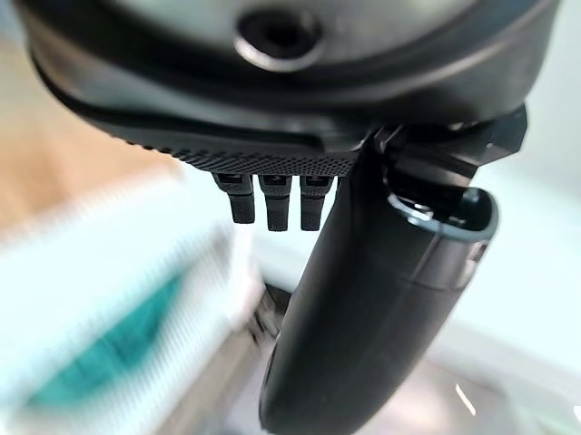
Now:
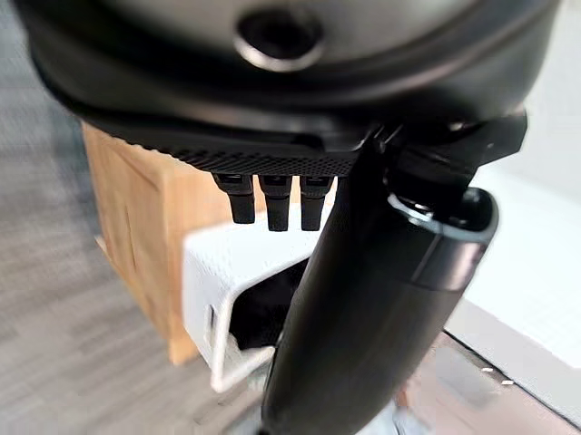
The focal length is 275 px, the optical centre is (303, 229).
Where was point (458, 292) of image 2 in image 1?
on the gripper
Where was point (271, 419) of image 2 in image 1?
on the gripper
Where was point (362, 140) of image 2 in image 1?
on the gripper
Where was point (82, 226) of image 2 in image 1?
out of view
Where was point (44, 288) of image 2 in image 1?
out of view
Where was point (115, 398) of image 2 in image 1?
out of view
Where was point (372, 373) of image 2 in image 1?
on the gripper
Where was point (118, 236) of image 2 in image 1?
out of view
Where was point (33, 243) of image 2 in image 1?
out of view
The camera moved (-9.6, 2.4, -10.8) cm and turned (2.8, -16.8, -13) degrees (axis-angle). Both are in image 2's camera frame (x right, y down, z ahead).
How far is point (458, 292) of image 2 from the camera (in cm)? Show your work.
Match in image 1: it moves with the camera, so can't triangulate
Depth: about 5.5 cm
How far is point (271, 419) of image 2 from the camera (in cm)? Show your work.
Match in image 1: it moves with the camera, so can't triangulate
Depth: about 8.8 cm
